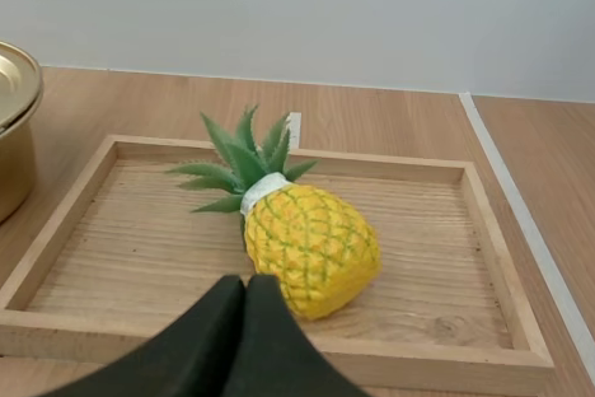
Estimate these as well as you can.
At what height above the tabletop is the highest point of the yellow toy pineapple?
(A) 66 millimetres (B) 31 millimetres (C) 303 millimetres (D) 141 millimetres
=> A
